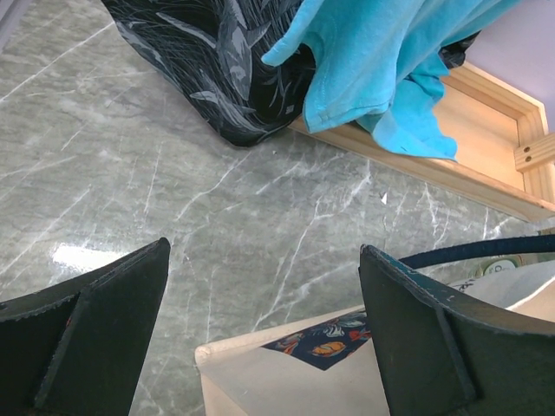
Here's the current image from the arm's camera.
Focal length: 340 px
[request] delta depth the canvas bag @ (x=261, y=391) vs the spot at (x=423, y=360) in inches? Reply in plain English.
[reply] I'd say 5.7 inches.
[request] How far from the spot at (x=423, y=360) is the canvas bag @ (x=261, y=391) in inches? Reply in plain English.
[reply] They're about 6.8 inches apart.
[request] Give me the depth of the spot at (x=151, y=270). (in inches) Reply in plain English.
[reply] Estimated at 5.1 inches.
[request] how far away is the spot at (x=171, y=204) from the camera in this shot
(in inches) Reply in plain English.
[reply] Its depth is about 15.0 inches.
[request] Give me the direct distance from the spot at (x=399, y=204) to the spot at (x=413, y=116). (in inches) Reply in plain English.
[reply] approx 6.3 inches
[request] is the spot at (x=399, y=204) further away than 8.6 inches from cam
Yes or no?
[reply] yes
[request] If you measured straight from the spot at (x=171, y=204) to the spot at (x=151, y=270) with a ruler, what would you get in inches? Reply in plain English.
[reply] About 10.4 inches, straight-line.
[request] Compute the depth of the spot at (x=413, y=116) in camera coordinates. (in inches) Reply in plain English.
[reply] That's 22.0 inches.
